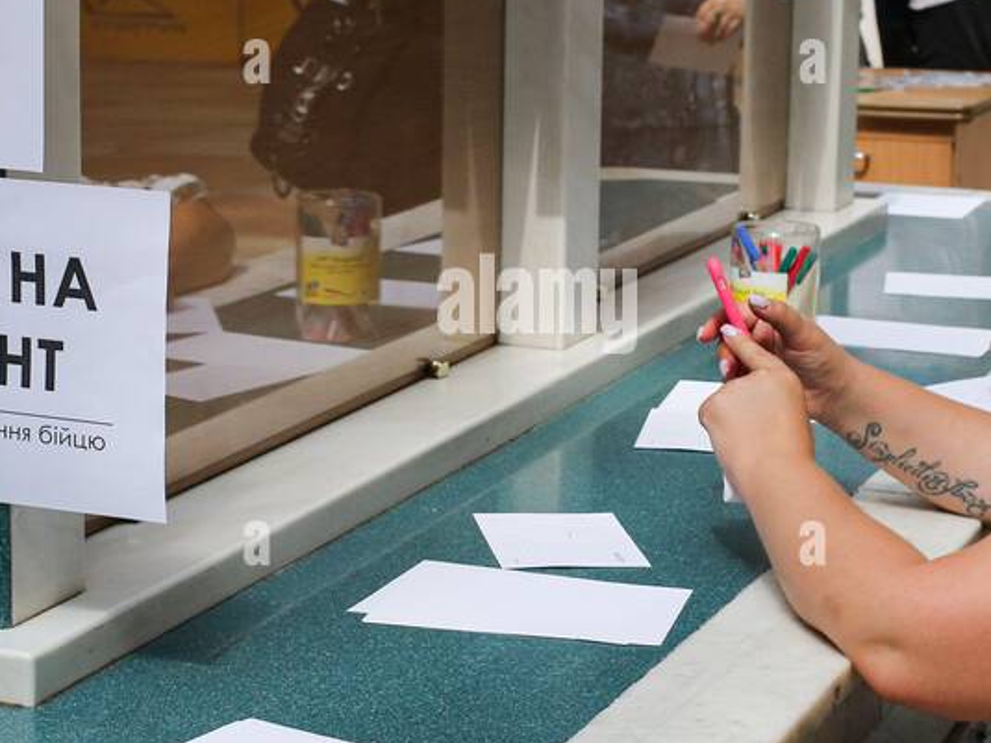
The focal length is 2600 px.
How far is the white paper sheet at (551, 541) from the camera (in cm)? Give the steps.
Edges: (484, 541), (635, 542)
Real size: about 15.6 cm
Apparent size = sqrt((635 - 484)^2 + (542 - 541)^2) = 151 px
Depth = focal length * real size / apparent size = 2600 * 15.6 / 151 = 268.6 cm
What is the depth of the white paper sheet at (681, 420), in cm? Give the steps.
Edges: (634, 442), (710, 443)
Real size: about 9.1 cm
Apparent size = sqrt((710 - 634)^2 + (443 - 442)^2) = 76 px
Depth = focal length * real size / apparent size = 2600 * 9.1 / 76 = 311.3 cm
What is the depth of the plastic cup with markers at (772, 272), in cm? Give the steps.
Edges: (727, 266), (820, 266)
Real size: about 10.2 cm
Apparent size = 820 - 727 = 93 px
Depth = focal length * real size / apparent size = 2600 * 10.2 / 93 = 285.2 cm
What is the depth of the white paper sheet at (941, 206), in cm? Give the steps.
Edges: (884, 197), (984, 202)
Real size: about 18.3 cm
Apparent size = sqrt((984 - 884)^2 + (202 - 197)^2) = 100 px
Depth = focal length * real size / apparent size = 2600 * 18.3 / 100 = 475.8 cm
